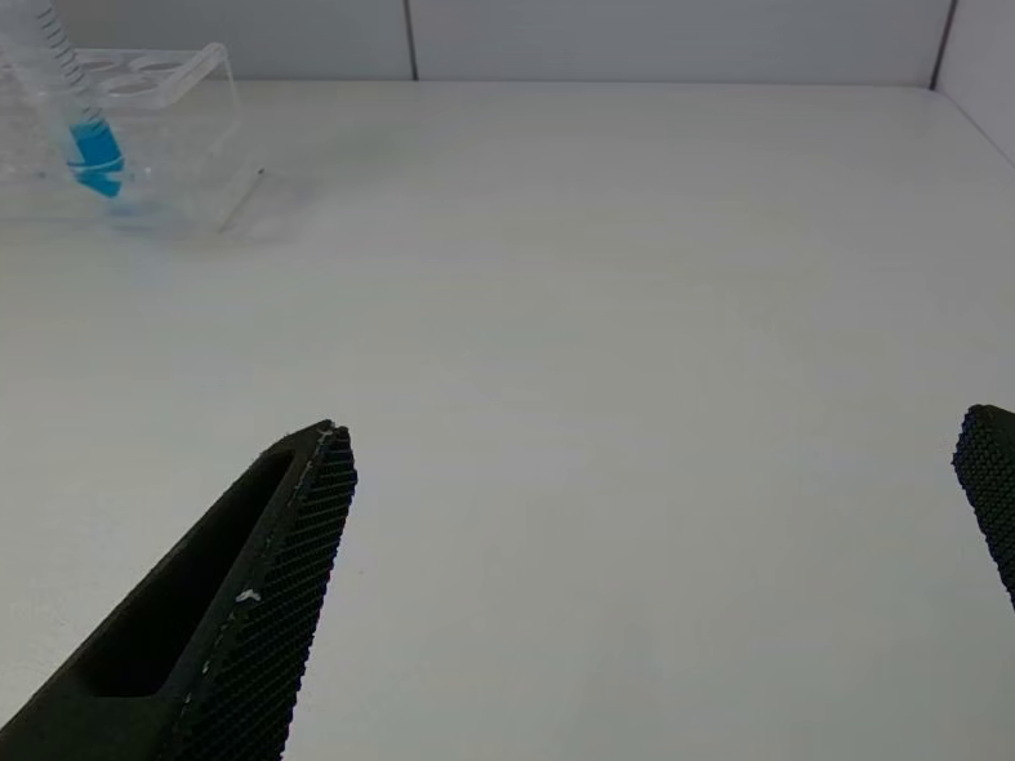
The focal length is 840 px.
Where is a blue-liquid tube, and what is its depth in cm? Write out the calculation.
Position in the image: (53, 59)
Edge pixels: (33, 105), (88, 75)
Size in the image = √((88 − 33)² + (105 − 75)²) = 63 px
True size ≈ 3.3 cm
Depth = focal length × true size / size in the image = 840 × 3.3 / 63 = 44.0 cm
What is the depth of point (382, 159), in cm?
57.3
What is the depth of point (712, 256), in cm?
46.8
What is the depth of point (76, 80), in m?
0.44
